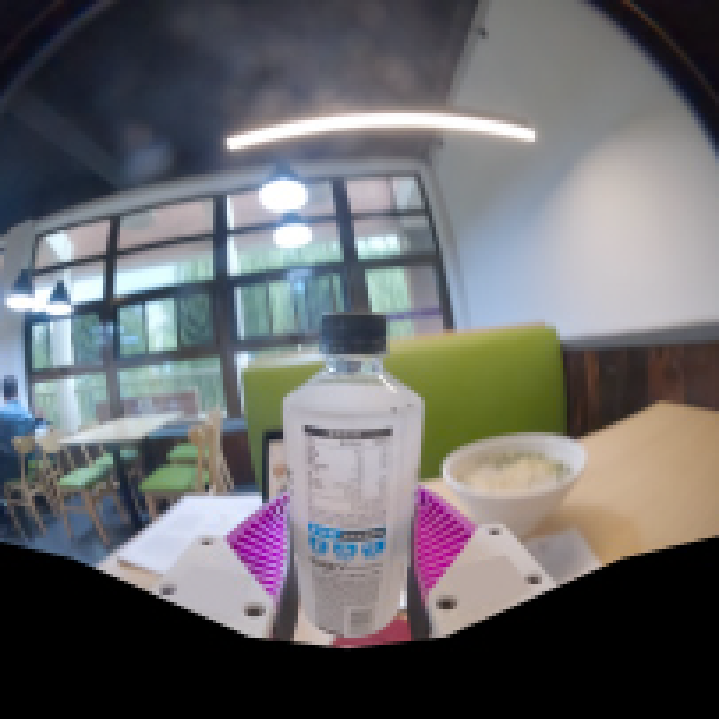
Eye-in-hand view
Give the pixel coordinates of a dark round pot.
can't see any dark round pot
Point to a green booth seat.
x=483, y=380
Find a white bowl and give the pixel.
x=511, y=476
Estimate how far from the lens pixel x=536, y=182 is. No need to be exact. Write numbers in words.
one hundred thirty-five centimetres
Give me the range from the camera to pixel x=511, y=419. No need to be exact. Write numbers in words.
one hundred three centimetres
